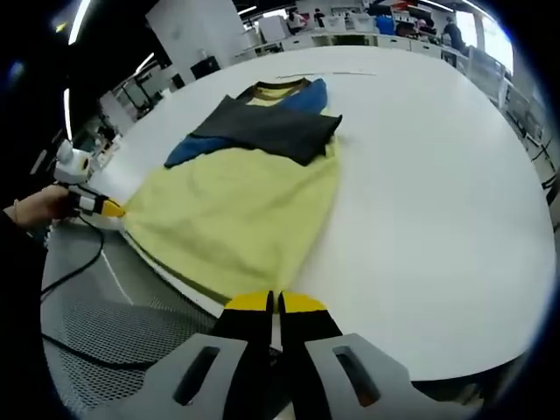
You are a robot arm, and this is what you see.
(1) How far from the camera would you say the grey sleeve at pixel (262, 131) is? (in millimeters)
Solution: 267 mm
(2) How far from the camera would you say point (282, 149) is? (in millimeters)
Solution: 236 mm
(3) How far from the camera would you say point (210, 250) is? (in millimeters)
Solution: 184 mm
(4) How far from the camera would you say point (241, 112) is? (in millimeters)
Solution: 354 mm
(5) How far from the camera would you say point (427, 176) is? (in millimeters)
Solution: 157 mm
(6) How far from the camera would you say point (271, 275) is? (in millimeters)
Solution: 153 mm
